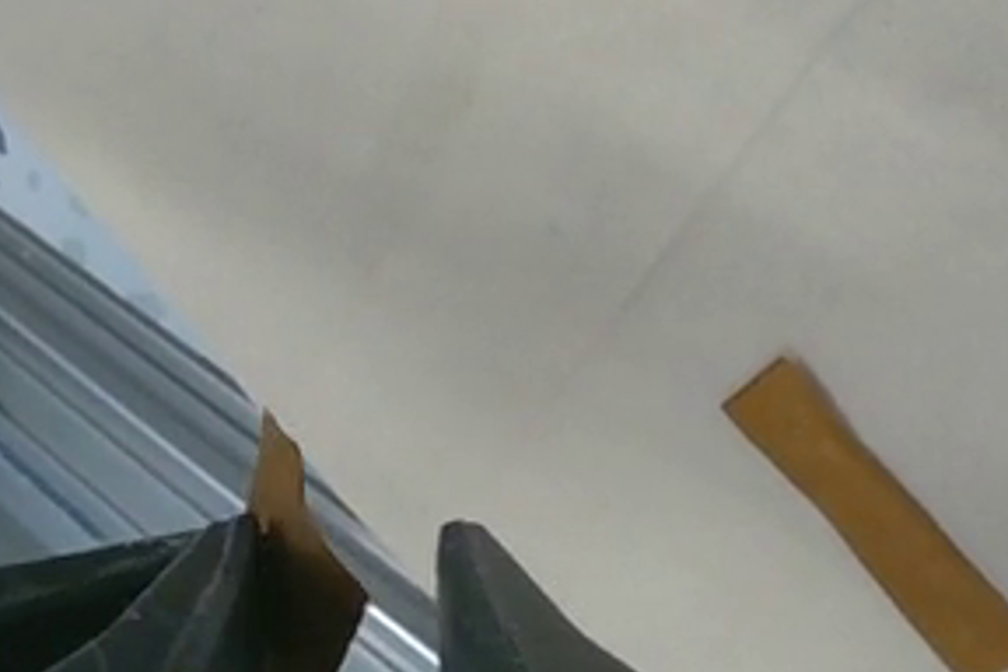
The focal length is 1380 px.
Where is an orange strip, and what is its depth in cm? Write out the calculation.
Pixel: (796, 425)
Endpoints: (756, 380), (1007, 667)
Size in the image = sqrt((1007 - 756)^2 + (667 - 380)^2) = 381 px
True size ≈ 6.5 cm
Depth = focal length * true size / size in the image = 1380 * 6.5 / 381 = 23.5 cm
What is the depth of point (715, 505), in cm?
26.8
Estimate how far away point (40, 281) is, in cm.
44.0
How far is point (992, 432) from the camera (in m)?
0.22
